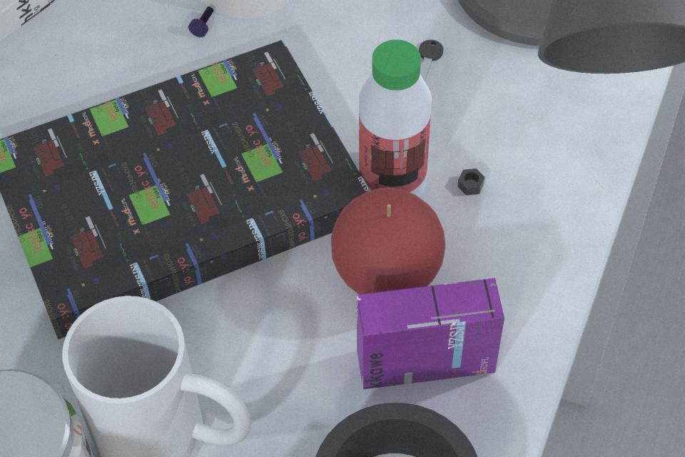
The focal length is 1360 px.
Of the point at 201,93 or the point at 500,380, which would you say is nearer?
the point at 500,380

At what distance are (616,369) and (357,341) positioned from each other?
1.06 meters

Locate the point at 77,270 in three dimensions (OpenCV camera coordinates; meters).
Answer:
(-0.171, 0.027, 0.880)

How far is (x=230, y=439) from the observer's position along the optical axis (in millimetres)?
797

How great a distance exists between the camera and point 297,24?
1.03m

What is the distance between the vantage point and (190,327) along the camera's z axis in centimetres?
88.2

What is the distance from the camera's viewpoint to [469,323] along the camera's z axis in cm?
80.2

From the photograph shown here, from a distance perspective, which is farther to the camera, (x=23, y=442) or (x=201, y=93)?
(x=201, y=93)

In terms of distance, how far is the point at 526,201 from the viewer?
93.3 centimetres

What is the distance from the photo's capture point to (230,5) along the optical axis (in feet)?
3.35

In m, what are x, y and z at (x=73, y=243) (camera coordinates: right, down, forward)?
(-0.176, 0.010, 0.892)

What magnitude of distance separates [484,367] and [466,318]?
0.06 m

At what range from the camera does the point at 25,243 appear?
89.2cm

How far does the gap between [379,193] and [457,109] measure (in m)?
0.14

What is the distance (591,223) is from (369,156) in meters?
0.16

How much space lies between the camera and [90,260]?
2.900 feet
